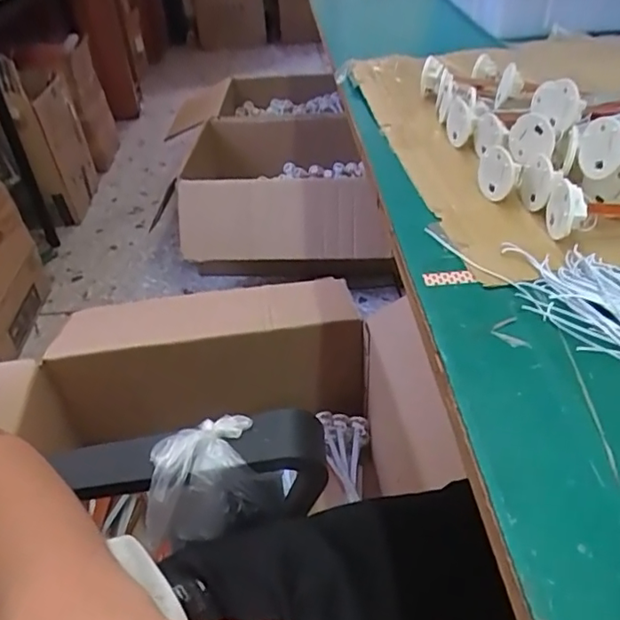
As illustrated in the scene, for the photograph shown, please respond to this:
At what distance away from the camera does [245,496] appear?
0.469 meters

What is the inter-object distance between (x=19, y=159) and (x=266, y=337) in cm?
137.9

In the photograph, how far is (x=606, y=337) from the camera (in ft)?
0.995

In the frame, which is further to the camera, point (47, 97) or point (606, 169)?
point (47, 97)

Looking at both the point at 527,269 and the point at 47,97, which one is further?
the point at 47,97

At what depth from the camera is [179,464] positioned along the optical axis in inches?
17.51

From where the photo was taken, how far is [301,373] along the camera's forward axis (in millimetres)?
1068

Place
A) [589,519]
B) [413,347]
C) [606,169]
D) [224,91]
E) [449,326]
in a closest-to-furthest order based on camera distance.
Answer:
[589,519] < [449,326] < [606,169] < [413,347] < [224,91]

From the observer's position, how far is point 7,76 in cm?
193.6

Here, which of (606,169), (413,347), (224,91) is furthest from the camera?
(224,91)

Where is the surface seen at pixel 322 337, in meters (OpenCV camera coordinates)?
(0.024, 0.052, 1.039)

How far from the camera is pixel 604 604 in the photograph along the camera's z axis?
8.02 inches

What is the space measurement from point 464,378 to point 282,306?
0.828m

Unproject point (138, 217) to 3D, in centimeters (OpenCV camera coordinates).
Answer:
(-67.5, -36.5, 219.9)

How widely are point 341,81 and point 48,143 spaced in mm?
1690

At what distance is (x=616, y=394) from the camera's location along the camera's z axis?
276mm

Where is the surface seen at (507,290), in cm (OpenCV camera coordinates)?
(12.0, -1.2, 33.9)

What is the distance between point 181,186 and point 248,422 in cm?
125.2

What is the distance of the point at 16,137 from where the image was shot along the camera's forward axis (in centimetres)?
188.4

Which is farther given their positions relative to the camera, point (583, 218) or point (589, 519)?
point (583, 218)

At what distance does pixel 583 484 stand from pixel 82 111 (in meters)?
2.706

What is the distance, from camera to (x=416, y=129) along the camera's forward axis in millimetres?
557

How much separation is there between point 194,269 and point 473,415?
155.4cm
